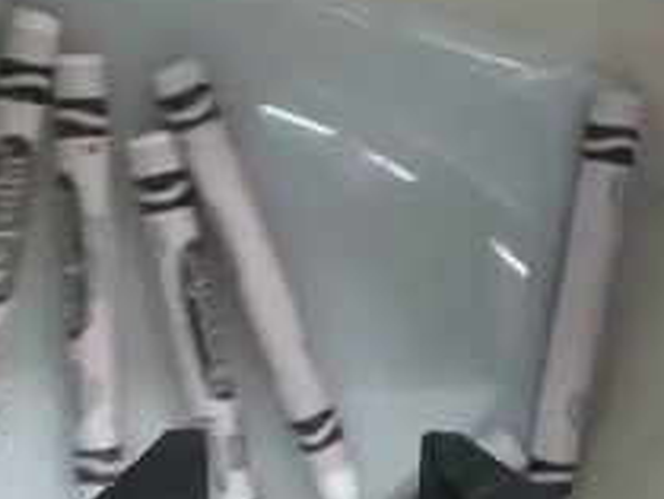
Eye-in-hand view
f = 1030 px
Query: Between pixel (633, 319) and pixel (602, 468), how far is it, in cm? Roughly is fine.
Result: 3 centimeters
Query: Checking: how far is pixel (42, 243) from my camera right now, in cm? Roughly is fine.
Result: 18 centimeters
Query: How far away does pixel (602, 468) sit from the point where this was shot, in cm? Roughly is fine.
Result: 19 centimeters
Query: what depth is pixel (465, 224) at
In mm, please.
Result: 191 millimeters
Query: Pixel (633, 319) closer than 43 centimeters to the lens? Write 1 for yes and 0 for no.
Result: 1
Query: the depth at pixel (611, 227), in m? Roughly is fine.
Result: 0.19 meters
